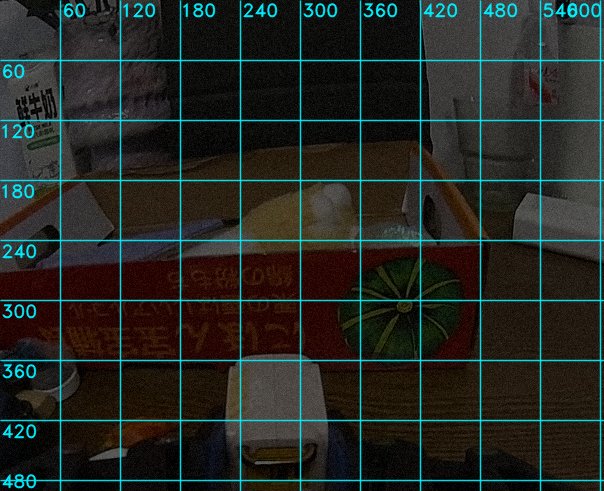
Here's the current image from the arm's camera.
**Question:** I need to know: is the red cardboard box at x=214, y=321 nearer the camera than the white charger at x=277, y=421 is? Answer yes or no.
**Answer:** No.

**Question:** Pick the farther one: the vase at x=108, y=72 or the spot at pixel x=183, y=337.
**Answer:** The vase at x=108, y=72.

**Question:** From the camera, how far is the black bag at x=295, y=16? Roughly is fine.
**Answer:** About 403 millimetres.

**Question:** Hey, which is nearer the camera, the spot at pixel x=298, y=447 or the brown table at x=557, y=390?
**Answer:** The spot at pixel x=298, y=447.

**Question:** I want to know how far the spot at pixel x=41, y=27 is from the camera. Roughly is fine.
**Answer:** About 550 millimetres.

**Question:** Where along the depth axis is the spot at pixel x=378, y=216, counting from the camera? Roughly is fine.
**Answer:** About 429 millimetres.

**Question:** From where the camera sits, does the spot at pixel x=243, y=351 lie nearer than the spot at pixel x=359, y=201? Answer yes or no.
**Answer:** Yes.

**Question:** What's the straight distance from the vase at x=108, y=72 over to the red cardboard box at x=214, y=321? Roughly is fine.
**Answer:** About 350 millimetres.

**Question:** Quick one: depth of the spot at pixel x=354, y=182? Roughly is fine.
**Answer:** About 419 millimetres.

